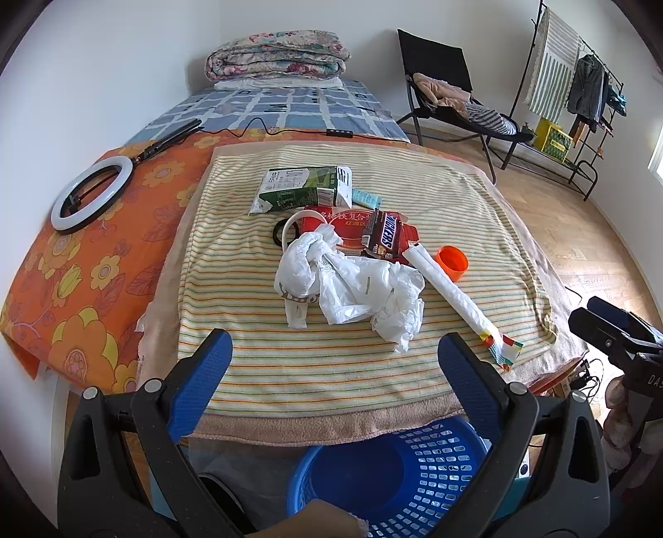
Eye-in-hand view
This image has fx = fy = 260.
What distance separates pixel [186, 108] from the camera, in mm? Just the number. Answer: 849
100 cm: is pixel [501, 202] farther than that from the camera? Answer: No.
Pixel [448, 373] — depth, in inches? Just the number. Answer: 3.6
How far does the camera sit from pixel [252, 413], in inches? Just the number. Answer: 7.6
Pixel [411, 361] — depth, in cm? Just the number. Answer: 24.4
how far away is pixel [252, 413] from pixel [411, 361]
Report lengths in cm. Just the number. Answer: 16.6
